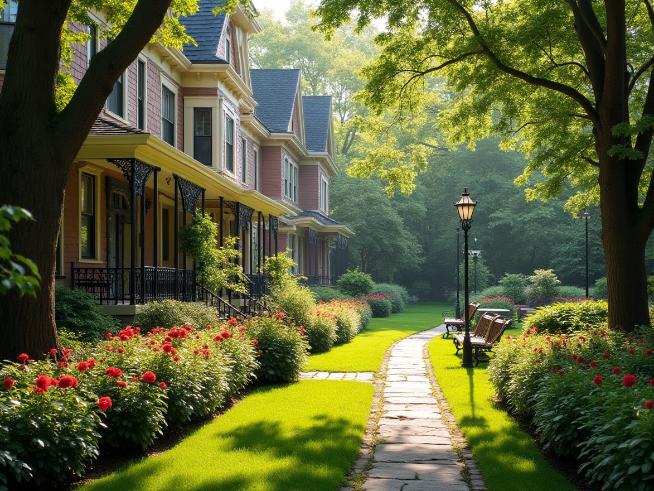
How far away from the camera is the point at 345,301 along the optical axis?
26860 millimetres

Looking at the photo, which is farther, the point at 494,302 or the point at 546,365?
the point at 494,302

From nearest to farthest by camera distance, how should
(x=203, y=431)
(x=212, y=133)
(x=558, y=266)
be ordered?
(x=203, y=431) < (x=212, y=133) < (x=558, y=266)

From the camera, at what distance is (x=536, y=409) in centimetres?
781

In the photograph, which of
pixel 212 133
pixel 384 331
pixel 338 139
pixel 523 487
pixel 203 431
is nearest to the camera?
pixel 523 487

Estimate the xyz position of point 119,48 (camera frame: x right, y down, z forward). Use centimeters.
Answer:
(-249, -236, 807)

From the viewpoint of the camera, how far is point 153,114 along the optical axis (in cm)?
1812

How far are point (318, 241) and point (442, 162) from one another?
22965mm

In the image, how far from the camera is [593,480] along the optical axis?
5.38 meters

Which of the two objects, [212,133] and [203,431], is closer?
[203,431]

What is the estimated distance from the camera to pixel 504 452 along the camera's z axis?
23.4 feet

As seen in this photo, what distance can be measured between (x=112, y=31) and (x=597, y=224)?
44597 millimetres

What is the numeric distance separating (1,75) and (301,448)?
391 inches

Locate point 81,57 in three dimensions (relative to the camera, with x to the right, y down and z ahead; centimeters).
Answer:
(-526, -402, 1438)

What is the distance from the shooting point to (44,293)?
7.80 metres

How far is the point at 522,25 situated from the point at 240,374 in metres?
9.21

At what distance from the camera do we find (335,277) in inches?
1612

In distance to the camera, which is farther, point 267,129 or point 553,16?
point 267,129

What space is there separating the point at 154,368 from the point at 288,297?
32.0 ft

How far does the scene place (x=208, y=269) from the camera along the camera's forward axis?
16.4 meters

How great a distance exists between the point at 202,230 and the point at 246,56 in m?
10.3

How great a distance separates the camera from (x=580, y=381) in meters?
6.98

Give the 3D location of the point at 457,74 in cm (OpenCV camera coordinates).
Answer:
(304, -399, 1570)
